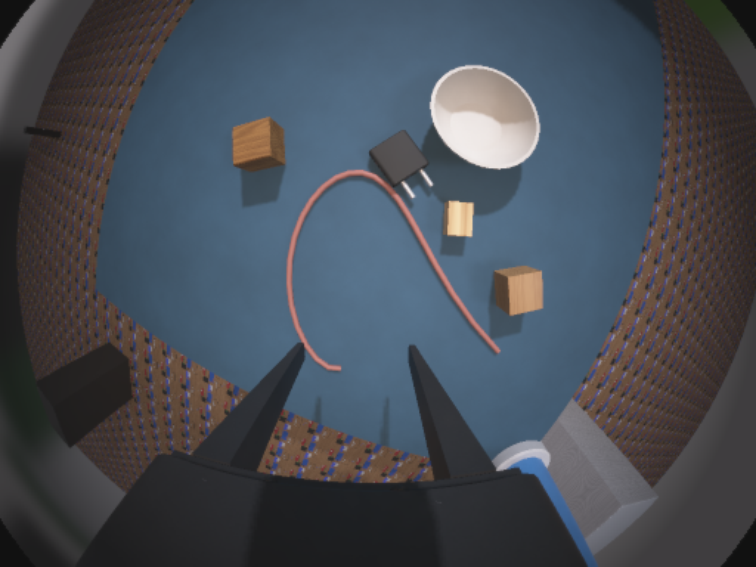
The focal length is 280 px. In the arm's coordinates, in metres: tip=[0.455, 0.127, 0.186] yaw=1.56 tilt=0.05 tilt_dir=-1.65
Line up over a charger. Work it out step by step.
Charger: at (400, 160)
Spot straight below the gripper: (367, 308)
Error right in the image ≈ 0.028 m
Error up in the image ≈ 0.130 m
Image right, in the arm's axes = (cos(yaw), sin(yaw)) = (cos(1.56), sin(1.56)) = (0.011, 1.000)
Image up, in the arm's axes = (-sin(yaw), cos(yaw)) = (-1.000, 0.011)
Move = error right · image right + error up · image up = 0.028 · (0.011, 1.000) + 0.130 · (-1.000, 0.011) = (-0.130, 0.029) m
New position = tip + move = (0.455, 0.127) + (-0.130, 0.029) = (0.325, 0.156) m
Length of the move = √((-0.130)² + 0.029²) = 0.133 m
Lined up before the move (within 0.02 m)? 0.133 ≥ 0.02, so no
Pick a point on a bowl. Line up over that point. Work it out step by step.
Bowl: at (485, 117)
Spot straight below the gripper: (367, 308)
Error right in the image ≈ 0.106 m
Error up in the image ≈ 0.182 m
Image right, in the arm's axes = (cos(yaw), sin(yaw)) = (cos(1.56), sin(1.56)) = (0.011, 1.000)
Image up, in the arm's axes = (-sin(yaw), cos(yaw)) = (-1.000, 0.011)
Move = error right · image right + error up · image up = 0.106 · (0.011, 1.000) + 0.182 · (-1.000, 0.011) = (-0.181, 0.108) m
New position = tip + move = (0.455, 0.127) + (-0.181, 0.108) = (0.274, 0.235) m
Length of the move = √((-0.181)² + 0.108²) = 0.211 m
Lined up before the move (within 0.02 m)? 0.211 ≥ 0.02, so no
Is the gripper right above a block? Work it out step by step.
Block: at (458, 219)
Spot straight below the gripper: (367, 308)
Error right in the image ≈ 0.075 m
Error up in the image ≈ 0.083 m
Image right, in the arm's axes = (cos(yaw), sin(yaw)) = (cos(1.56), sin(1.56)) = (0.011, 1.000)
Image up, in the arm's axes = (-sin(yaw), cos(yaw)) = (-1.000, 0.011)
Move = error right · image right + error up · image up = 0.075 · (0.011, 1.000) + 0.083 · (-1.000, 0.011) = (-0.082, 0.076) m
New position = tip + move = (0.455, 0.127) + (-0.082, 0.076) = (0.373, 0.203) m
Length of the move = √((-0.082)² + 0.076²) = 0.112 m
Lined up (within 0.02 m)? 0.112 ≥ 0.02, so no
